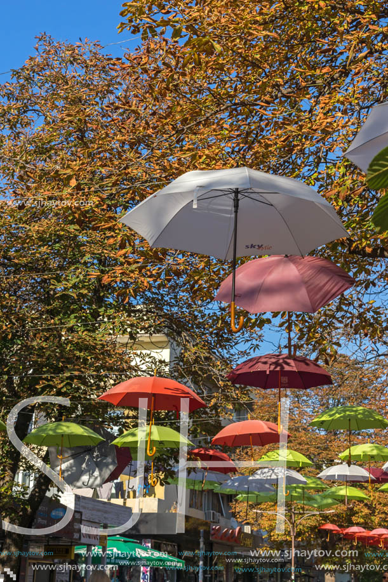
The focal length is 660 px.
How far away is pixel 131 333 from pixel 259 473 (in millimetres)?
7693

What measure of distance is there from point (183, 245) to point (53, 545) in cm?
1417

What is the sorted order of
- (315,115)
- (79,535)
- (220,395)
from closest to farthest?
1. (315,115)
2. (220,395)
3. (79,535)

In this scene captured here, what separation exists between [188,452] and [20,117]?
30.2 ft

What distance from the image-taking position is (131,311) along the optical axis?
15.4 metres

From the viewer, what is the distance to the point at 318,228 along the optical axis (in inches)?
265

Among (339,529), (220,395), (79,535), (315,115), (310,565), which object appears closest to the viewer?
(315,115)

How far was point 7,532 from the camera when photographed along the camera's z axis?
53.9 feet

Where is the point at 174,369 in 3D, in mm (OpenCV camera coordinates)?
(-468, 1935, 16344)

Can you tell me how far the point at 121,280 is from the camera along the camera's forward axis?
1291cm

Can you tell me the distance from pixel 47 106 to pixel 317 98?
28.0 ft

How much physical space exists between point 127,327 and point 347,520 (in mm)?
17960

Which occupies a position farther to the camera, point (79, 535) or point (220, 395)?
point (79, 535)

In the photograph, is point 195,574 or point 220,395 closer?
point 220,395

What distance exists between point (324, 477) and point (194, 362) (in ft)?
16.4

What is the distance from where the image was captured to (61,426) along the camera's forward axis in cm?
1316

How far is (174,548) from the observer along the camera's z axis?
34031 millimetres

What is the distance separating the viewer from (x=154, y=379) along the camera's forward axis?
1086cm

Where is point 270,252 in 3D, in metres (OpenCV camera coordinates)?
(0.84, -0.42, 7.23)

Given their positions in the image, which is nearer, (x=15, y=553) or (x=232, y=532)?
(x=15, y=553)

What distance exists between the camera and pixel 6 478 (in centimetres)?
1566

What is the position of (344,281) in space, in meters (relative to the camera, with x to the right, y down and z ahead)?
(1.60, -0.10, 7.06)

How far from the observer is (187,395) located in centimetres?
1078
